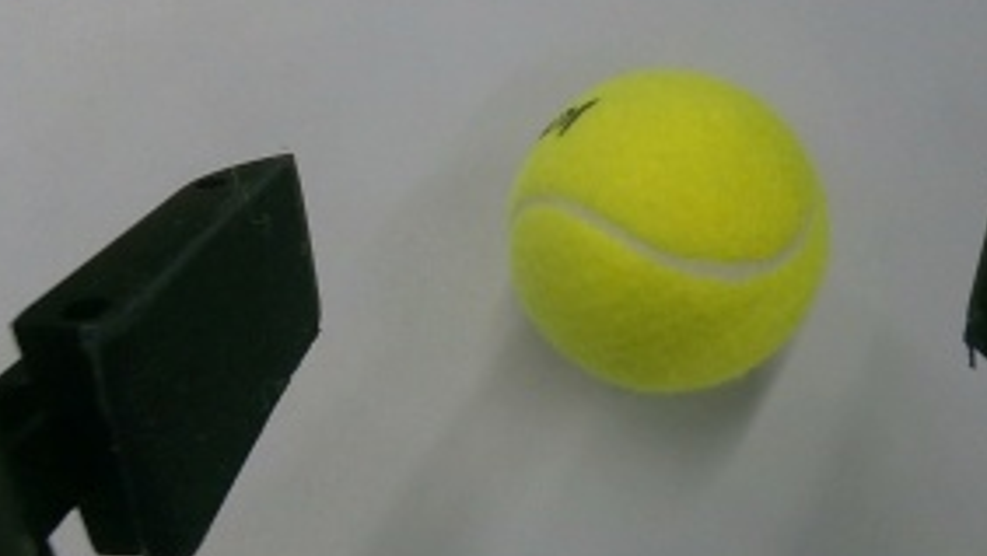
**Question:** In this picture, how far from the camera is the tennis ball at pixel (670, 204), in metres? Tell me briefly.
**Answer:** The tennis ball at pixel (670, 204) appears at a camera distance of 0.133 metres.

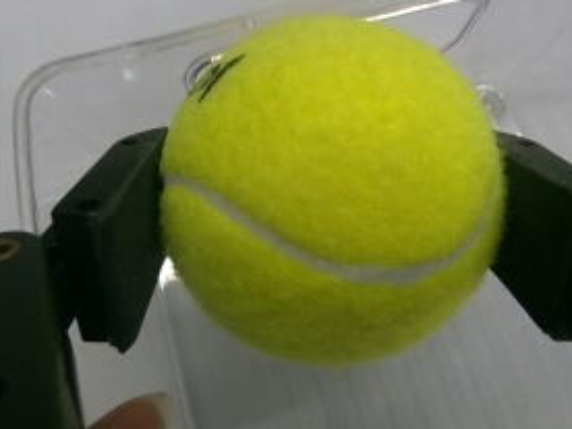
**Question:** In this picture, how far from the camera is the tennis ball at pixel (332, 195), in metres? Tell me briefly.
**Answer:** The tennis ball at pixel (332, 195) appears at a camera distance of 0.073 metres.

